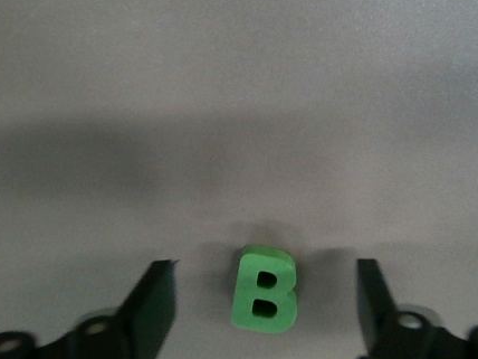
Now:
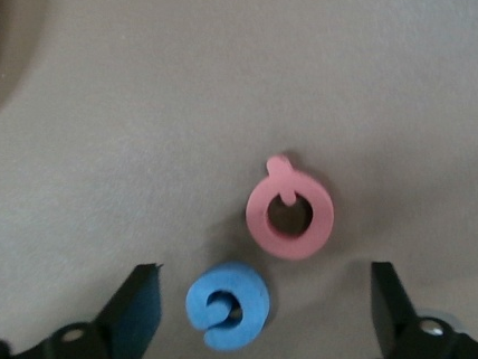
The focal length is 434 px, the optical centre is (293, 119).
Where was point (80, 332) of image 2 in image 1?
on the gripper
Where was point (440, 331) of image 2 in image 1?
on the gripper
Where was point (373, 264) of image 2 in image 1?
on the gripper
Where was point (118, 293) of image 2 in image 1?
on the gripper
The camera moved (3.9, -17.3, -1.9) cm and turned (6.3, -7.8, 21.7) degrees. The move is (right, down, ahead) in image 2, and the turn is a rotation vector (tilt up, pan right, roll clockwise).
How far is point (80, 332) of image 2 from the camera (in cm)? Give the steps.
Match in image 1: it moves with the camera, so can't triangulate
Depth ≈ 10.8 cm
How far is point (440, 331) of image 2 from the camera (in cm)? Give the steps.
Match in image 1: it moves with the camera, so can't triangulate
Depth ≈ 10.5 cm
